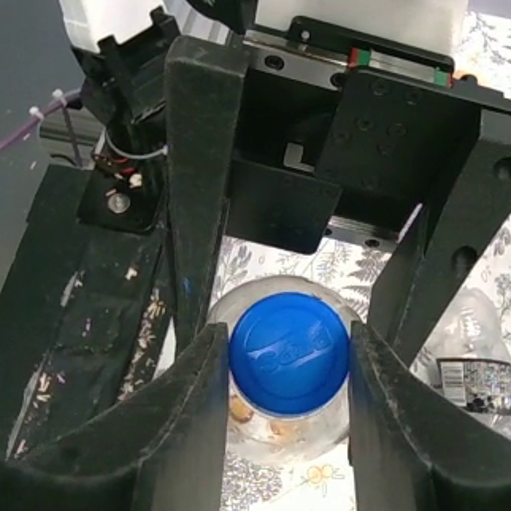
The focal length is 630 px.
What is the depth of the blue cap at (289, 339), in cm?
15.0
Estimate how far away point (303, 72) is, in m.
0.18
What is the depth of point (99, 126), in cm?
60.8
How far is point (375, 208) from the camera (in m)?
0.23
